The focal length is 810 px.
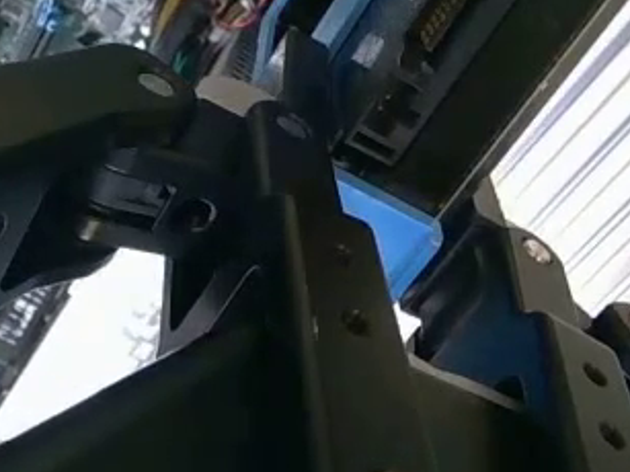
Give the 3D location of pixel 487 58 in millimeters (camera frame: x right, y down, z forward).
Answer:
(26, -26, 118)

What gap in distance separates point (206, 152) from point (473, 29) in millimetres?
43

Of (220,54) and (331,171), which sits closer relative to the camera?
(331,171)

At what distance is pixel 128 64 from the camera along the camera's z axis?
10.6cm

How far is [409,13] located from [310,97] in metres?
0.022

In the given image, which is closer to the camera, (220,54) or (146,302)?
(146,302)

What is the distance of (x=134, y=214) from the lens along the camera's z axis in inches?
4.12

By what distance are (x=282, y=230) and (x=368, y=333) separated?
0.016 metres

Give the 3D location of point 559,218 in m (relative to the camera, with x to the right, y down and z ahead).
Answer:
(0.154, -0.011, 0.506)

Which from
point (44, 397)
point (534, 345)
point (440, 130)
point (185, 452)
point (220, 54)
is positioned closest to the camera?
point (185, 452)

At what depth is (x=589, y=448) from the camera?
0.082m

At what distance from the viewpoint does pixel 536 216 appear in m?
0.506

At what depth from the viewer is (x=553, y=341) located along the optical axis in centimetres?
9.7

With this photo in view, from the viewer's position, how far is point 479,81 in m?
0.120

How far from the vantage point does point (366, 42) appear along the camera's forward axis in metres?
0.136

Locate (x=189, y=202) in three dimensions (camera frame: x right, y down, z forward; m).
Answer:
(-0.016, -0.005, 0.107)

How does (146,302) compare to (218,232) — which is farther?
(146,302)

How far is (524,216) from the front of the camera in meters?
0.507

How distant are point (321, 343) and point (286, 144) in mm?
36

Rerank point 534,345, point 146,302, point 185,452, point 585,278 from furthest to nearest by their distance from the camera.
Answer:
point 585,278 > point 146,302 > point 534,345 > point 185,452

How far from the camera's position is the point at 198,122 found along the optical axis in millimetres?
110

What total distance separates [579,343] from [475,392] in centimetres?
1.5

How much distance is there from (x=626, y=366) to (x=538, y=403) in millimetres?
26
